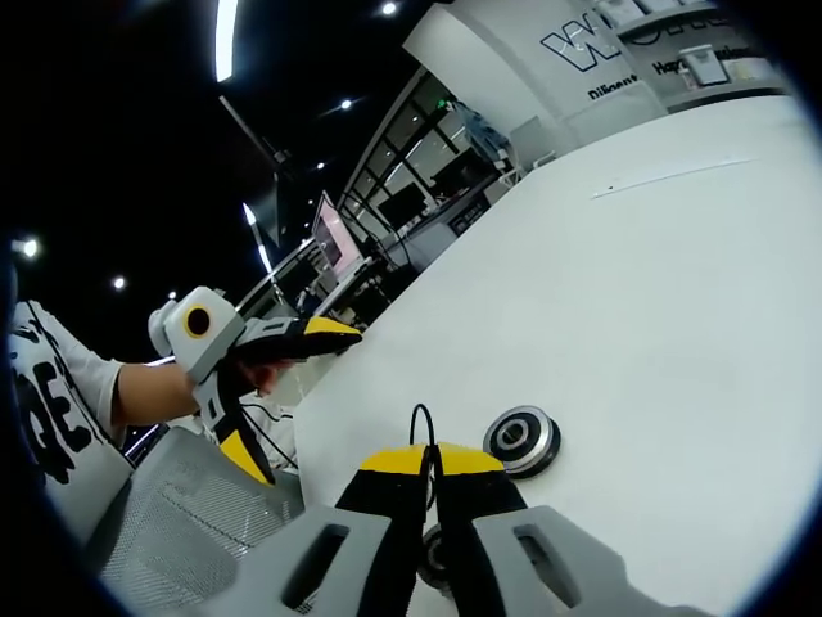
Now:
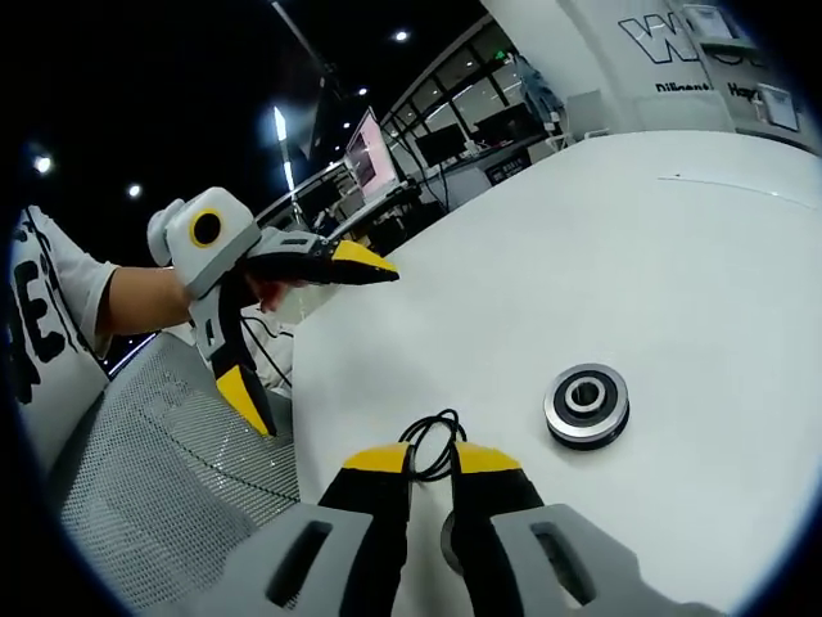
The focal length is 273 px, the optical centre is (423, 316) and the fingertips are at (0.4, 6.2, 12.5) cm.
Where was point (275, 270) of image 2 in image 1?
[262, 355]
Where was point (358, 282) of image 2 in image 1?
[332, 350]
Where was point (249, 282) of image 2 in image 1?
[243, 369]
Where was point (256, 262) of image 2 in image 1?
[244, 349]
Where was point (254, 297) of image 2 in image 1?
[250, 384]
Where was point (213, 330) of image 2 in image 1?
[215, 408]
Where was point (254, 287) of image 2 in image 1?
[249, 374]
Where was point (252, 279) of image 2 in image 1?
[245, 366]
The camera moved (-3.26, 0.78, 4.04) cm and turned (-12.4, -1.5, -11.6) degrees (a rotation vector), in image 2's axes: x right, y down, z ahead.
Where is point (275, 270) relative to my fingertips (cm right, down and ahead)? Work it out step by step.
Same point in image 1: (262, 355)
Lens distortion: too large to triangulate
Depth ~ 19.5 cm
Right of the camera ~ -11.9 cm
Down from the camera ~ -3.7 cm
Offset = (right, down, depth) - fingertips = (-11.9, -3.7, 19.5) - (0.4, 6.2, 12.5) = (-12.3, -9.9, 7.0) cm
Between the fingers? no
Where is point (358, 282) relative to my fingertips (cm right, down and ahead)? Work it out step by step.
Same point in image 1: (332, 350)
Lens distortion: too large to triangulate
Depth ~ 19.1 cm
Right of the camera = (x - centre x) * depth / focal length = (358 - 423) * 19.1 / 273 = -4.5 cm
Down from the camera = (y - centre y) * depth / focal length = (282 - 316) * 19.1 / 273 = -2.4 cm
Offset = (right, down, depth) - fingertips = (-4.5, -2.4, 19.1) - (0.4, 6.2, 12.5) = (-4.9, -8.6, 6.6) cm
Between the fingers? no
